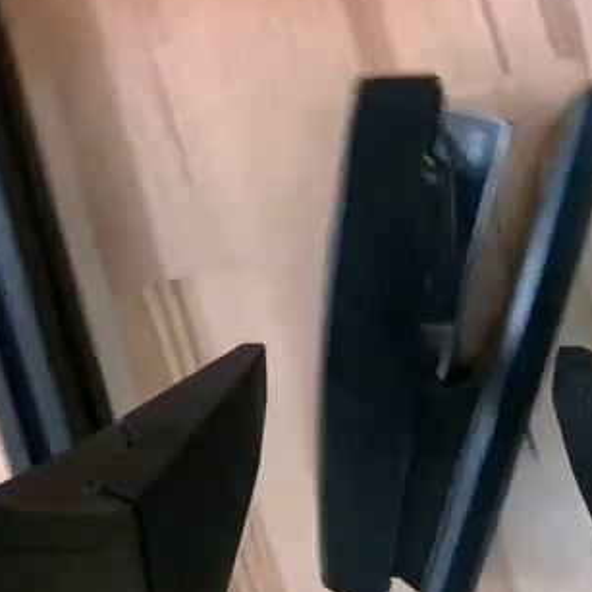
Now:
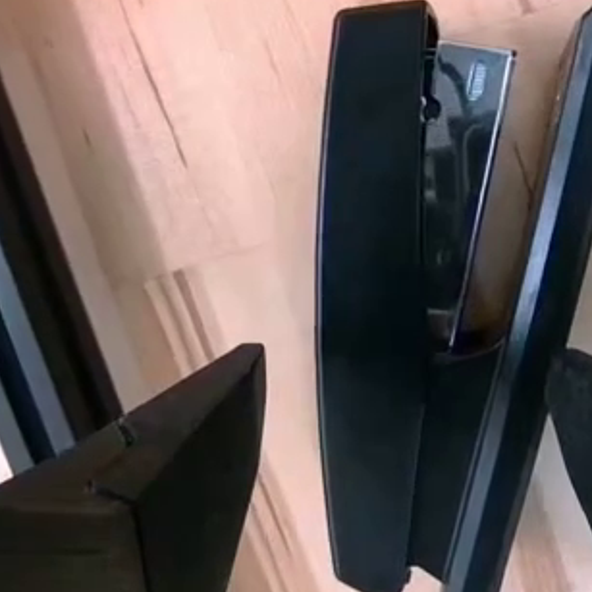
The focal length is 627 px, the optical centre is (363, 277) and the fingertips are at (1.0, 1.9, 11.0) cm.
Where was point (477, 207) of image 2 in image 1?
[467, 250]
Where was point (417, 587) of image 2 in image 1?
out of view
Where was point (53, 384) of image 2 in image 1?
[53, 384]
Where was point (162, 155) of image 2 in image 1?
[170, 170]
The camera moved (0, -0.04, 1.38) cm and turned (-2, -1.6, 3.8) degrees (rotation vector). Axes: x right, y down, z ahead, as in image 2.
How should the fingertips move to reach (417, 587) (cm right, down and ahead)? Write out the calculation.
Match in image 1: out of view, so can't triangulate
Estimated depth ~ 14.8 cm
Right of the camera = (x - centre x) * depth / focal length = (417 - 363) * 14.8 / 627 = 1.3 cm
Down from the camera = (y - centre y) * depth / focal length = (587 - 277) * 14.8 / 627 = 7.3 cm
Offset = (right, down, depth) - fingertips = (1.3, 7.3, 14.8) - (1.0, 1.9, 11.0) = (0.3, 5.4, 3.8) cm
Is that point where the fingertips would close? no
